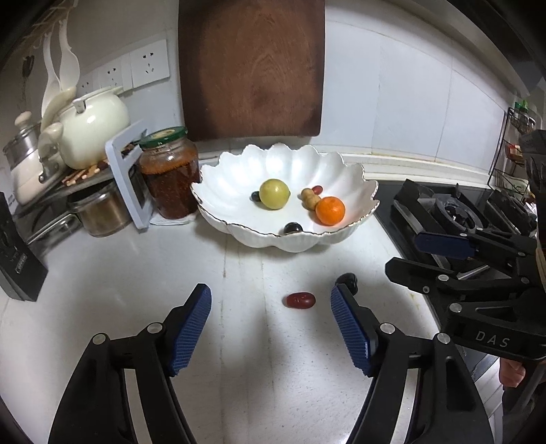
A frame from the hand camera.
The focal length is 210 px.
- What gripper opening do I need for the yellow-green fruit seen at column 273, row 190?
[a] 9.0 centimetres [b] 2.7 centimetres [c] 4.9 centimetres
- c
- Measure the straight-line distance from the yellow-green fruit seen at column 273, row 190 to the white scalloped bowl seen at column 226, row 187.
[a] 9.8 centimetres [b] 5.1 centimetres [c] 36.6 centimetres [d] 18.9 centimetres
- a
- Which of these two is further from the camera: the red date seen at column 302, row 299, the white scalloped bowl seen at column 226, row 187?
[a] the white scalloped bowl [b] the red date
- a
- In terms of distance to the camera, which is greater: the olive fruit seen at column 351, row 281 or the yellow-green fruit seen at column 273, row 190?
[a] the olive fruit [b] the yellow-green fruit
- b
